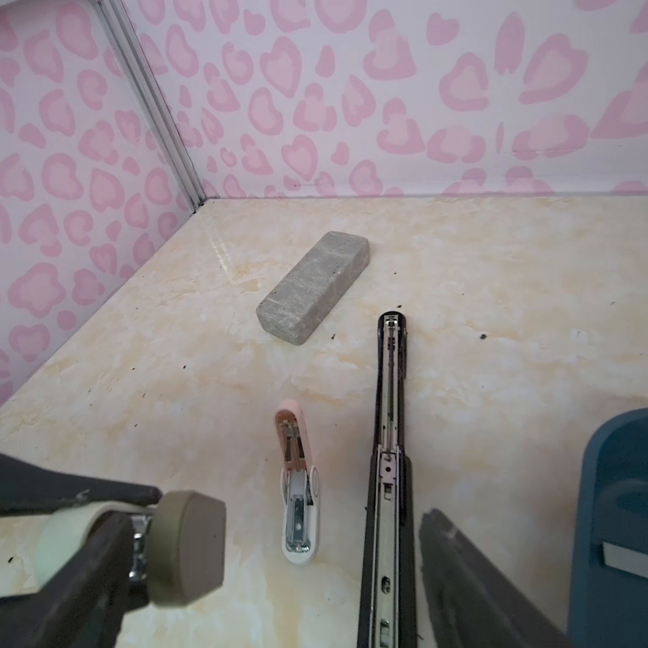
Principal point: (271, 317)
Give me the position of the small white stapler, taking the gripper's closed fingertip point as the reference, in mm along the camera axes (x right, y up, z backward). (23, -68, -204)
